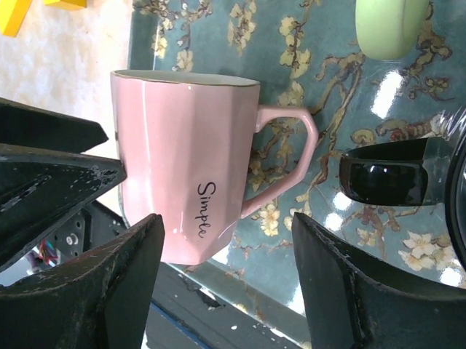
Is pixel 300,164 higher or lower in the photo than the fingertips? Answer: higher
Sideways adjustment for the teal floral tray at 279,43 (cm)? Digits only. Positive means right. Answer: +3.1
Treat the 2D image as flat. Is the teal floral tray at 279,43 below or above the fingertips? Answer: above
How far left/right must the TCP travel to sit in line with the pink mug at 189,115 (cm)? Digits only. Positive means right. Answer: -1.8
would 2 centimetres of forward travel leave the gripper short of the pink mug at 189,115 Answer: yes
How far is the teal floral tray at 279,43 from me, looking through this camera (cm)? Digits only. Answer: 19.2
